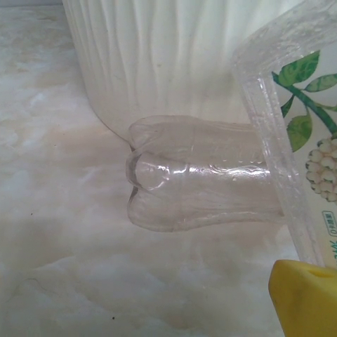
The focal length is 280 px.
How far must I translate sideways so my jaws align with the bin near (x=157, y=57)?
0.011 meters right

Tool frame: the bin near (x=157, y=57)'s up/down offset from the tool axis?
0.063 meters up

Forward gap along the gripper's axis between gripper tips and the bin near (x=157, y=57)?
0.072 meters

